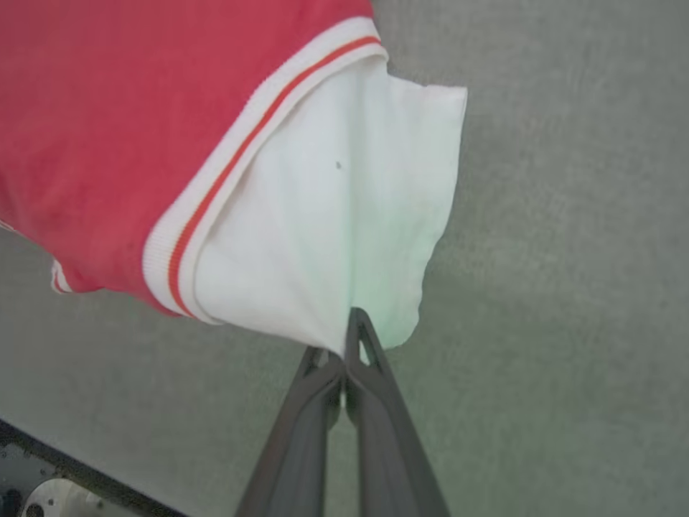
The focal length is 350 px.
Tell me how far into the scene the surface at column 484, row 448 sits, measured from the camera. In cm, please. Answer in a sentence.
Measured from the camera, the surface at column 484, row 448 is 16.1 cm away.

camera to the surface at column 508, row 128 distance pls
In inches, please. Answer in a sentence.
The estimated depth of the surface at column 508, row 128 from the camera is 6.3 in.

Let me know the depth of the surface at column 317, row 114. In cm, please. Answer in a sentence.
The surface at column 317, row 114 lies at roughly 11.4 cm from the camera.

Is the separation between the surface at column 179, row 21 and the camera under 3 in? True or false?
false

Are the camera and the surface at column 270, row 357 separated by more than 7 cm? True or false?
true

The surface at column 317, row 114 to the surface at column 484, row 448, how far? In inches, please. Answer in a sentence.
A straight line from the surface at column 317, row 114 to the surface at column 484, row 448 would be 6.2 in long.

